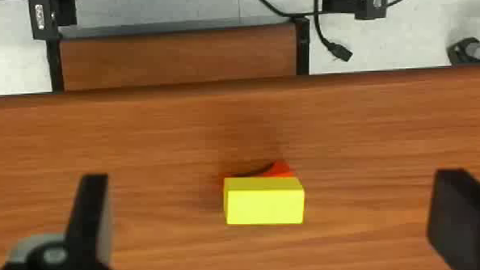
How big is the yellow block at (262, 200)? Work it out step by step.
Real span ~ 6.3 cm
Endpoints: (224, 200), (304, 200)
Apparent span = 304 - 224 = 80 px
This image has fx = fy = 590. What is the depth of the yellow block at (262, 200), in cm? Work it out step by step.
Distance from the camera = focal length * real span / apparent span = 590 * 6.3 / 80 = 46.5 cm
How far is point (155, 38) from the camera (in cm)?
117.2
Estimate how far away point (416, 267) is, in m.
0.557
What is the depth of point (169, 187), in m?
0.529
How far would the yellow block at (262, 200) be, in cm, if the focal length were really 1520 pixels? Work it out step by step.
Distance from the camera = focal length * real span / apparent span = 1520 * 6.3 / 80 = 119.7 cm
